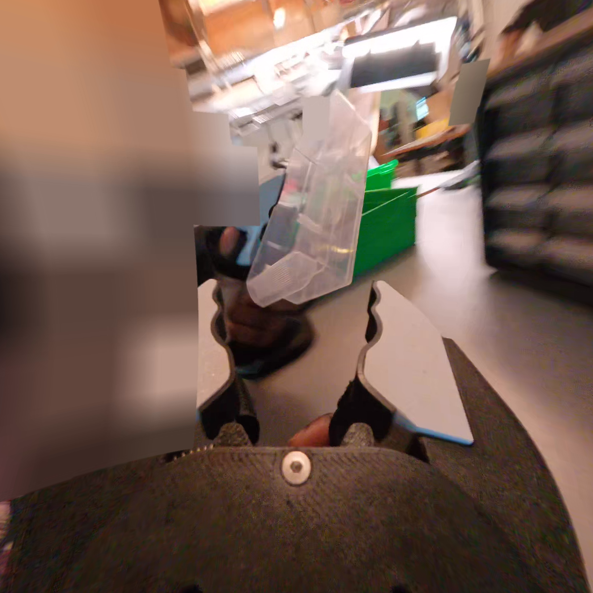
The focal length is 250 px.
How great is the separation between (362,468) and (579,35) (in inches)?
11.53

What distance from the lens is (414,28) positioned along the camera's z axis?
0.62 m

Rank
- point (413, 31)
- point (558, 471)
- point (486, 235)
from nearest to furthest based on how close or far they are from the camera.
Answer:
point (558, 471) → point (486, 235) → point (413, 31)

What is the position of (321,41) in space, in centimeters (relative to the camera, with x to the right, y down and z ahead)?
(41.3, -418.1, 408.0)

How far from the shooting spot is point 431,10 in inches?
165.94

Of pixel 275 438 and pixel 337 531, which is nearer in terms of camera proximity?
pixel 337 531

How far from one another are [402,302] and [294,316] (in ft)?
0.91

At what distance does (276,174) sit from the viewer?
14.7 centimetres

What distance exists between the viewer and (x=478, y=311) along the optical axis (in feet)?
0.91

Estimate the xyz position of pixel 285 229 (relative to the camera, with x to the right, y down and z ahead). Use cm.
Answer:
(-0.6, -3.4, 12.5)

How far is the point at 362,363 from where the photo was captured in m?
0.08

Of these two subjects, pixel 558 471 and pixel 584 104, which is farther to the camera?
pixel 584 104

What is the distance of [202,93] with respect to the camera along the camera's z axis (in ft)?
12.86

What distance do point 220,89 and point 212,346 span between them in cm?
576.4

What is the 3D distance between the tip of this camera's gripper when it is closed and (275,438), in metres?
0.17

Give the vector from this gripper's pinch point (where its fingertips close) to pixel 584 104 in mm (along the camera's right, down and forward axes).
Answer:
(212, -133, 38)

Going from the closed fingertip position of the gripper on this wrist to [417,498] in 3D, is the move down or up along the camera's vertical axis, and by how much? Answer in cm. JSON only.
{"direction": "down", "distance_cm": 4.5}

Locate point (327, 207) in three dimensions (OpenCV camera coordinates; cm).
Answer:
(1.5, -4.4, 12.2)

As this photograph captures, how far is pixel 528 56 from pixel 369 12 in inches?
232.37

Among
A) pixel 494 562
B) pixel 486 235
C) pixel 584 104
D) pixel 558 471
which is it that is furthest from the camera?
pixel 486 235

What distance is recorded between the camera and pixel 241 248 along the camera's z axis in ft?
0.60

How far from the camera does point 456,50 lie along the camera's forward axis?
0.68m

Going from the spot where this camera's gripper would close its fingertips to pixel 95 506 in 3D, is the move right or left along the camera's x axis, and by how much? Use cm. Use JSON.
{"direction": "left", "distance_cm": 3.8}

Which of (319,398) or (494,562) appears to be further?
(319,398)

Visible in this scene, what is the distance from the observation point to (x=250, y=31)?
4.03 meters

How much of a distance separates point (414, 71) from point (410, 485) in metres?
0.95

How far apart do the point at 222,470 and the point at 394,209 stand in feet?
1.52
